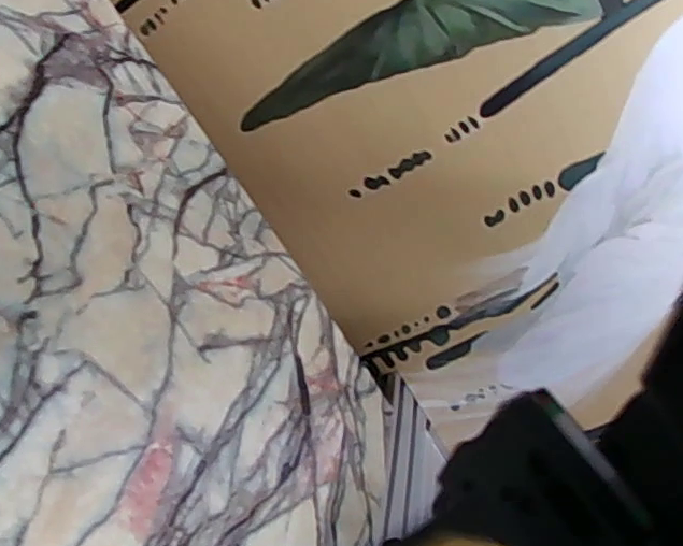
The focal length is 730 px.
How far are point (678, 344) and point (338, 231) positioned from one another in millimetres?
571

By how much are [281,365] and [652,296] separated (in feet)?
1.29

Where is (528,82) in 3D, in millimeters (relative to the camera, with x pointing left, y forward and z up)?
(-165, 590, 162)

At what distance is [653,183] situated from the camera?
0.62 metres

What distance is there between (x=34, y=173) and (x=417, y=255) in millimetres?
393

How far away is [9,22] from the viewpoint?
1.288 feet

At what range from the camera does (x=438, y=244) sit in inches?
26.24

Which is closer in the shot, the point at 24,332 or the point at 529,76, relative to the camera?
the point at 24,332

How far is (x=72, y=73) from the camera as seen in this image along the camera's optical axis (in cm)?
43.2

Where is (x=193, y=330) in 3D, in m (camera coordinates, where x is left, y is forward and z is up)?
(0.090, 0.433, -0.035)

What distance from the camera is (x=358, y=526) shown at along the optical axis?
1.680 feet

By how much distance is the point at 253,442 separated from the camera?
0.44 m

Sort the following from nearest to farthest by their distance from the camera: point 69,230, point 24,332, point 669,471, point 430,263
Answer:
1. point 669,471
2. point 24,332
3. point 69,230
4. point 430,263

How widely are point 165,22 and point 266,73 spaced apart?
101 mm

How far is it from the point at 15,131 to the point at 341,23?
0.32 m

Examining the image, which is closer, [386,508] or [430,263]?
[386,508]

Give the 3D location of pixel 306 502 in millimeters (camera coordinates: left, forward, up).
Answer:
(21, 464, -153)

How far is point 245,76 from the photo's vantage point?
609mm

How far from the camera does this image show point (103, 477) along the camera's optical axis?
1.020 feet

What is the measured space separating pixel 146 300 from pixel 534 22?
0.39 m

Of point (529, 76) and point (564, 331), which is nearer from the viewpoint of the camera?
point (529, 76)

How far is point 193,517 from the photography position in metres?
0.35

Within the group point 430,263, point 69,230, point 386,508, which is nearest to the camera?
point 69,230
